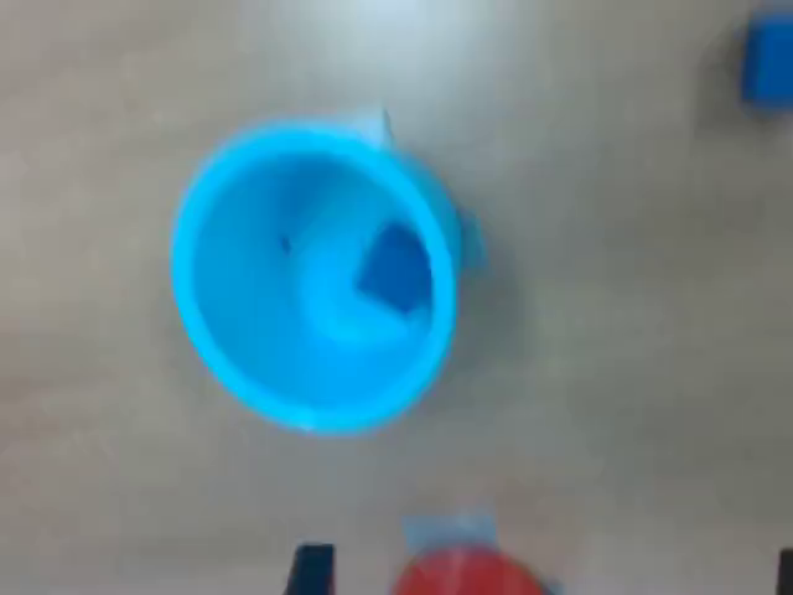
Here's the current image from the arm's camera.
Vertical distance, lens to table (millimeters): 305
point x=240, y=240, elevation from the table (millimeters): 39
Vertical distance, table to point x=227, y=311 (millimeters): 54
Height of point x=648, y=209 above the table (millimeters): 0
